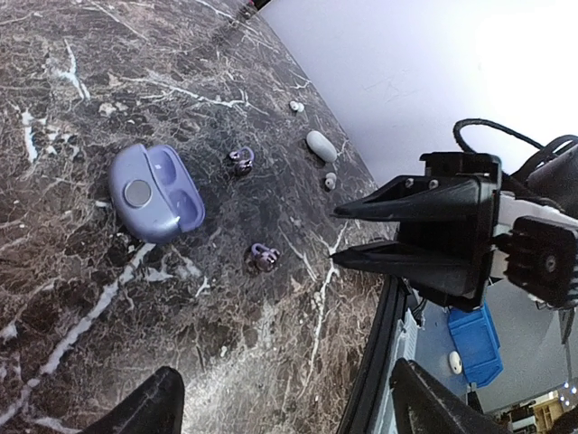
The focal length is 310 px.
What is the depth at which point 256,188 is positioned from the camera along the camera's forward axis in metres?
0.31

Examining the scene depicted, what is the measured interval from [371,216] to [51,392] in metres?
0.18

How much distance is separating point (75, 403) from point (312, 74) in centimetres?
85.0

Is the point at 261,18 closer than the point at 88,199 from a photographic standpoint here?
No

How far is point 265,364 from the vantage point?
0.695ft

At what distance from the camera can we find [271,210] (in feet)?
1.03

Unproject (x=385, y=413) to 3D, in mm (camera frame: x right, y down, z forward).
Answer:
(119, 224, 295)

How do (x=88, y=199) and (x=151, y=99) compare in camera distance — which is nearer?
(x=88, y=199)

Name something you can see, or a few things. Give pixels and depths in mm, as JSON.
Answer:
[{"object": "pale oval case", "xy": [321, 145], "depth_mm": 475}, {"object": "open purple charging case", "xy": [153, 192], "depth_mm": 166}]

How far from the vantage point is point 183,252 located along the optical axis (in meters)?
0.20

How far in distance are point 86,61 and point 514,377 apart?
162.2 cm

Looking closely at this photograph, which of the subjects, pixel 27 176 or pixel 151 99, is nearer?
pixel 27 176

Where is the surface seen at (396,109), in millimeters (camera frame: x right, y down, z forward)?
(294, -277, 722)

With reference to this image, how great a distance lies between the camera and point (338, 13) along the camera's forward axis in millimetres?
698

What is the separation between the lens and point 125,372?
0.13 m

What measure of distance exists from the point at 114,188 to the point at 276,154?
249mm

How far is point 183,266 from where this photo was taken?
0.652ft

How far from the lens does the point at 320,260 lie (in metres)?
0.34
